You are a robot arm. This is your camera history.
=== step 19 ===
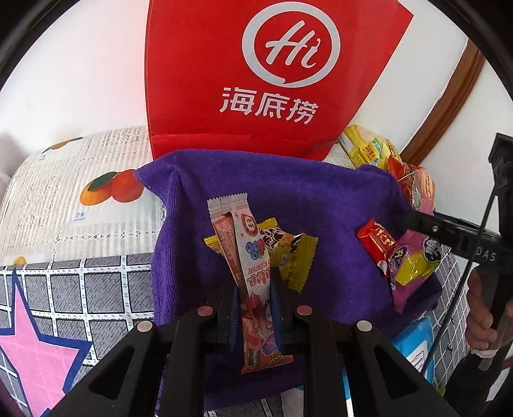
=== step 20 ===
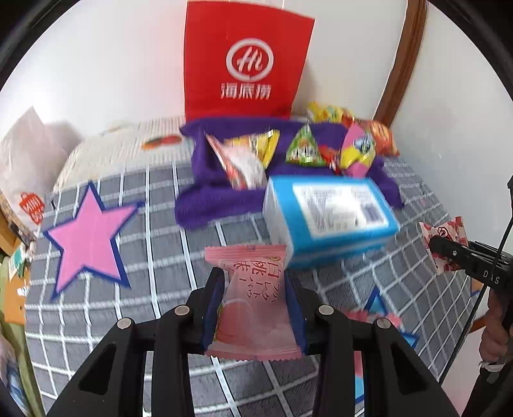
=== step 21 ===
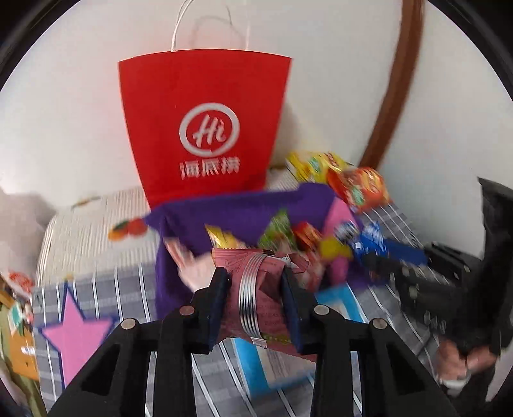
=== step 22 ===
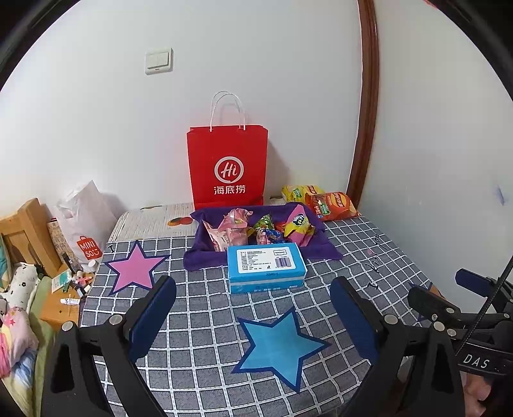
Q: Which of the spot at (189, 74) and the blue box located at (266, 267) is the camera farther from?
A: The spot at (189, 74)
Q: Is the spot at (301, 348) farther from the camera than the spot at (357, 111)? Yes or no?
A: No
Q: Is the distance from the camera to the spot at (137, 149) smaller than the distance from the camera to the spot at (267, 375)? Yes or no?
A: No
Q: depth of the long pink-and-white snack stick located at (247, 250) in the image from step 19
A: Approx. 9.9cm
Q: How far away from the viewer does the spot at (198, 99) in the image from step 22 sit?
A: Approx. 51.8cm
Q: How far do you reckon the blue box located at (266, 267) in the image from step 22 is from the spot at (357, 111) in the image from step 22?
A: Approx. 75.5cm
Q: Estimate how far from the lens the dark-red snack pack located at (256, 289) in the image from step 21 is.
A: Approx. 9.9cm
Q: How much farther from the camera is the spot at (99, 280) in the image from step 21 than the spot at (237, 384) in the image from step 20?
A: 9.9cm
